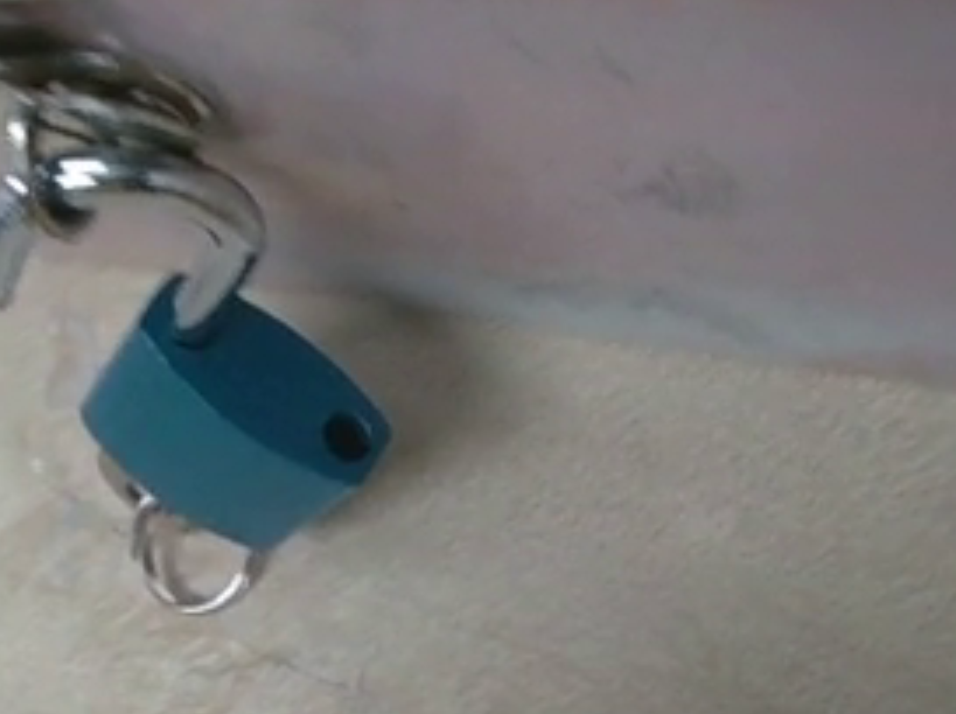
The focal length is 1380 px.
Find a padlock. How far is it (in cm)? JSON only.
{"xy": [232, 421], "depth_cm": 12.0}
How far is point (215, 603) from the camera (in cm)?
15.0
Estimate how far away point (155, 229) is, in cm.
14.4
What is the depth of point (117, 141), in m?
0.103
